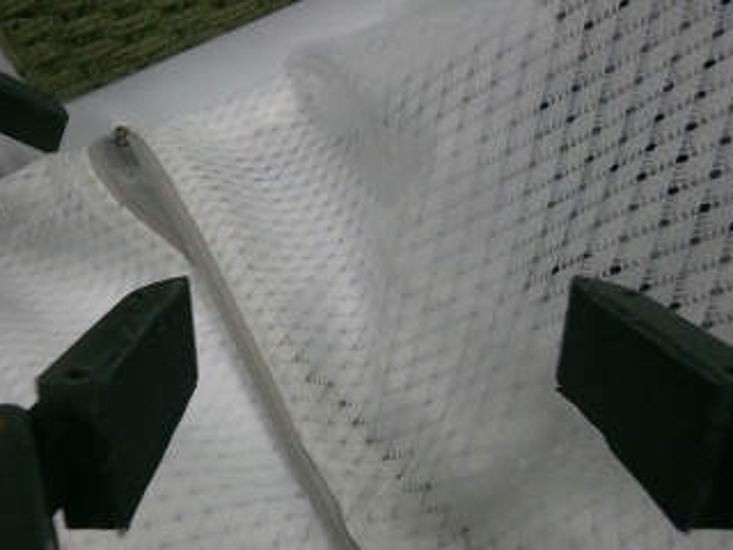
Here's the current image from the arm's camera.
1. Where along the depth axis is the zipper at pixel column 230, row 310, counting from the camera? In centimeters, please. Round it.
18 cm.
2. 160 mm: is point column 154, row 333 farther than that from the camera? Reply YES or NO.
NO.
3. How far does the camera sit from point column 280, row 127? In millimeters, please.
238 mm.
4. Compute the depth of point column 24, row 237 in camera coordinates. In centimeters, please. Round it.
20 cm.
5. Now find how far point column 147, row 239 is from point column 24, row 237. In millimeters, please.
55 mm.
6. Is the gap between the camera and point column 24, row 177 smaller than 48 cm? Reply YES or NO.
YES.
